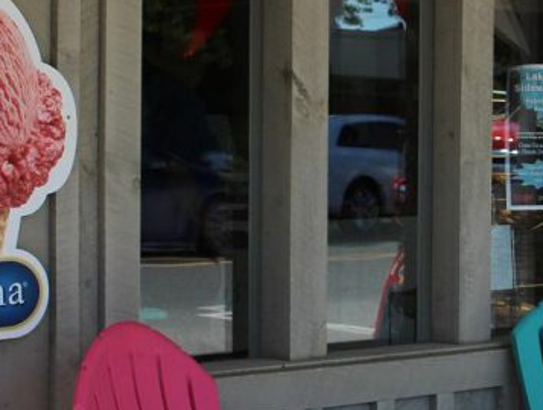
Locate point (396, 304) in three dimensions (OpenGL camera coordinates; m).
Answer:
(0.36, -0.29, -4.60)

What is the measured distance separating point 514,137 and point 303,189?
99cm

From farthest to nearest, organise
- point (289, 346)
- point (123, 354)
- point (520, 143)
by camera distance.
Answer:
point (520, 143) → point (289, 346) → point (123, 354)

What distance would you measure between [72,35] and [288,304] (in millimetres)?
957

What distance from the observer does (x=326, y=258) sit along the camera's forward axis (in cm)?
425

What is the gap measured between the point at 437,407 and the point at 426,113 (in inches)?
34.0

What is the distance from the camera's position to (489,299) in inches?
182

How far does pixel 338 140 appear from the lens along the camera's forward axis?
4.45 m

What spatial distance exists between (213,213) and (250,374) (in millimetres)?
463

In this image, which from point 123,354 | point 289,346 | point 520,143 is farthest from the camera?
point 520,143

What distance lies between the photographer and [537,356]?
4.42 meters

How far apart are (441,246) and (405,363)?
1.38 feet

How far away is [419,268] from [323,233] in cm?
52

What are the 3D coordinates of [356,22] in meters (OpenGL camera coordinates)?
(0.24, 0.52, -4.50)

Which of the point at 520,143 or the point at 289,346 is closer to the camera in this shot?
the point at 289,346

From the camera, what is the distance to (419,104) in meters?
4.63

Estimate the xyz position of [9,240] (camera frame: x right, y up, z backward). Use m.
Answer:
(-0.59, -0.08, -3.56)

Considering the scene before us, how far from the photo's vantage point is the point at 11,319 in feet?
11.7

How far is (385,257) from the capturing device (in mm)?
4577

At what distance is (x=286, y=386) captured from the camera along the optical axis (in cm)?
406

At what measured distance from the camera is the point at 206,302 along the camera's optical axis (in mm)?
4180
